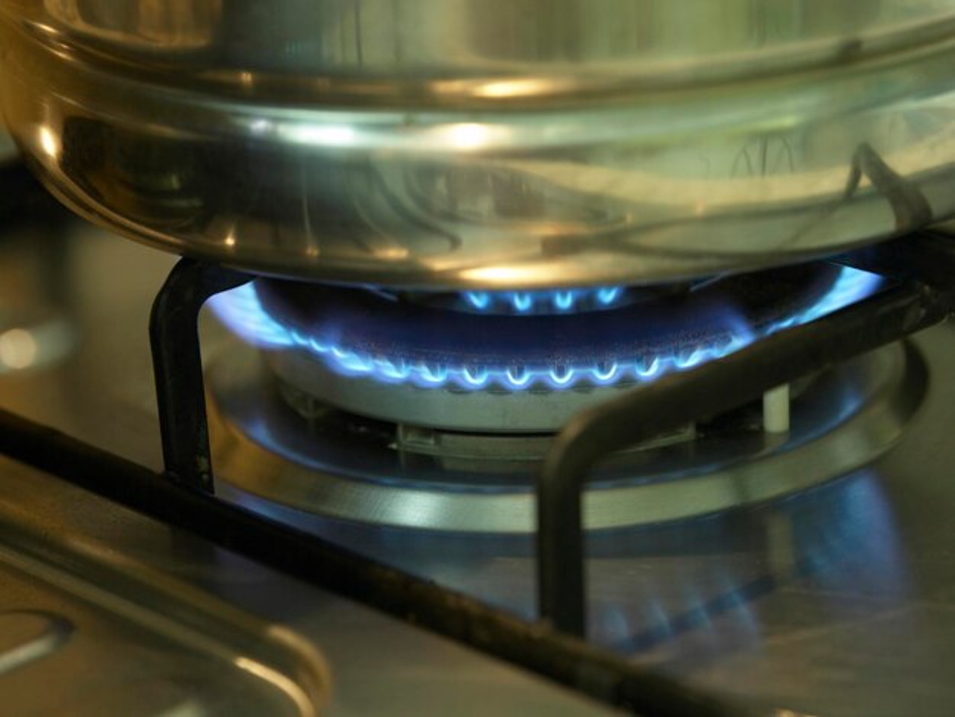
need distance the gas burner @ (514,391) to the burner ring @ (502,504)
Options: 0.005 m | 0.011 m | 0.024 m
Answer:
0.024 m
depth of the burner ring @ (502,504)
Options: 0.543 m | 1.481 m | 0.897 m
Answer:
0.543 m
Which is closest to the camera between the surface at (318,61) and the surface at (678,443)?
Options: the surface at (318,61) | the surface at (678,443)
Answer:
the surface at (318,61)
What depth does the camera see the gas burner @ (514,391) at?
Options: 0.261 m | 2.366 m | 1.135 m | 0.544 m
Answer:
0.544 m
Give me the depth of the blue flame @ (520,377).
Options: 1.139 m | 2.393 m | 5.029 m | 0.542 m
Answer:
0.542 m
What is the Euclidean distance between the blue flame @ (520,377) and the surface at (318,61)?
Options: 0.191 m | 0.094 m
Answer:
0.094 m
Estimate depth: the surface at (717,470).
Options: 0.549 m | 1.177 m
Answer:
0.549 m
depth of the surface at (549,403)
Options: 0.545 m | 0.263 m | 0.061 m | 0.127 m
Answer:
0.545 m
